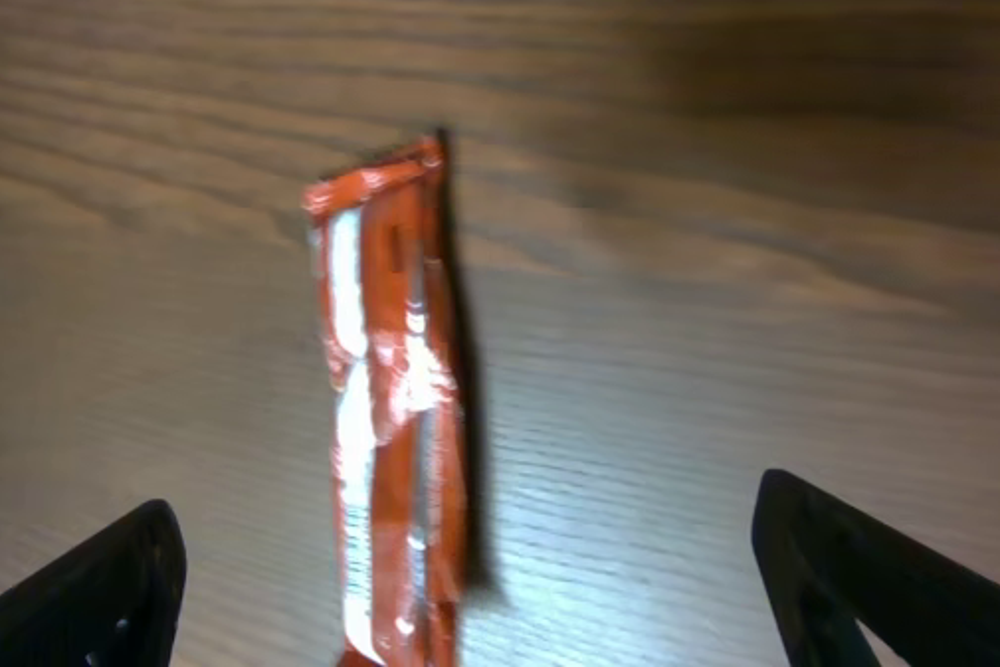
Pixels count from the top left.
Query: How far sideways, vertically and forward or back is the small orange packet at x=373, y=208 from the tool tip? (Unit: millimetres)
Result: Move 25 millimetres left, 15 millimetres up and 125 millimetres forward.
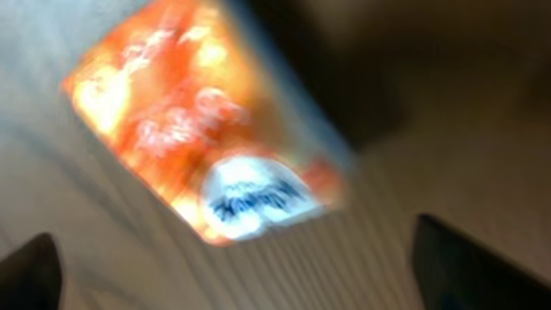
Query: How far sideways, vertically and forward or back is the orange snack packet from the tool tip? (Unit: millimetres)
Result: Move 8 millimetres left, 24 millimetres up and 30 millimetres forward.
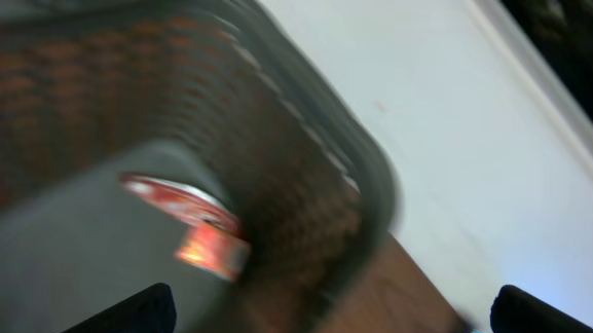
Query: How far sideways, vertically and forward or back is the basket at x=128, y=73 from the tool tip? (Unit: millimetres)
Result: Move 198 millimetres left, 28 millimetres up and 267 millimetres forward.
